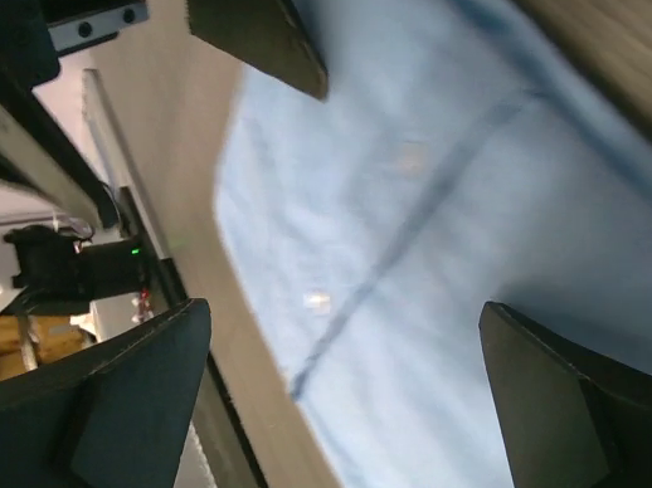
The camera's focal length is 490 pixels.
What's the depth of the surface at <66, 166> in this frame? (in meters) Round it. Roughly 0.13 meters from the viewpoint.
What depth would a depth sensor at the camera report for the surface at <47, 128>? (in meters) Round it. Approximately 0.13 meters.
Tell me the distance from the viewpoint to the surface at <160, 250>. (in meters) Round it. 0.53 meters, roughly.
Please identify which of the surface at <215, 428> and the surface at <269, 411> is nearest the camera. The surface at <269, 411>, I think.
